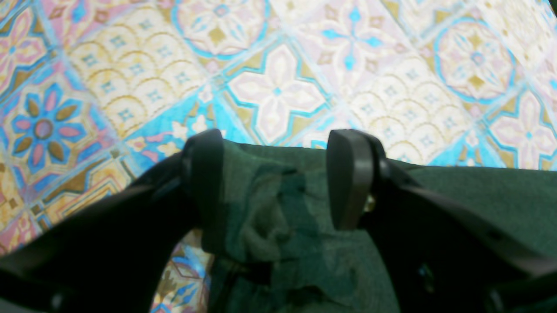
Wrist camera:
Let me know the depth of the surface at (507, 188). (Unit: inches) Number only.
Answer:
8.0
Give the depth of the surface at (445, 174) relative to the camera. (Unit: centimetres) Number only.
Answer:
20.1
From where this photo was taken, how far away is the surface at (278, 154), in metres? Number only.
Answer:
0.198
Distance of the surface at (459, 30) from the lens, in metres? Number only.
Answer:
0.229
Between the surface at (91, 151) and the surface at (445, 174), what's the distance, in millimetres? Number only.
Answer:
304
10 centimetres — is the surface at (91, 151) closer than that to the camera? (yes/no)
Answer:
no
